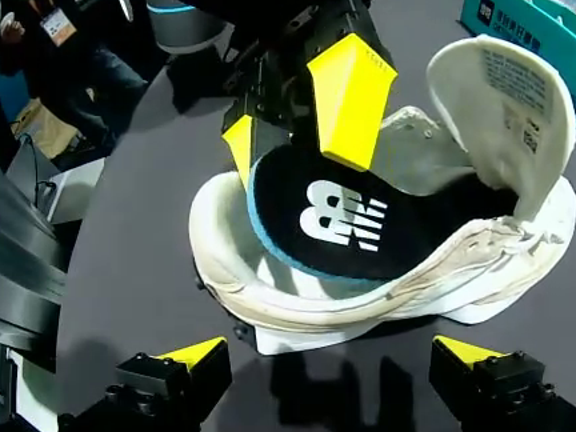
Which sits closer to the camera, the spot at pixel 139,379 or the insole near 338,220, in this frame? The spot at pixel 139,379 sits closer.
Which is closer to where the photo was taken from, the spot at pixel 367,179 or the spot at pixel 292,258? The spot at pixel 292,258, I think.
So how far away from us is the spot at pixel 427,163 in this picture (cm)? Its depth is about 14.8 centimetres.
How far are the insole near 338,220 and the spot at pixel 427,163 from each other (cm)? roughly 8.1 centimetres
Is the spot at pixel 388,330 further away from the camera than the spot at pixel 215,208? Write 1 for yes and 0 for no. 1
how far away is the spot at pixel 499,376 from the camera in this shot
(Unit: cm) Maybe 5.3 centimetres.
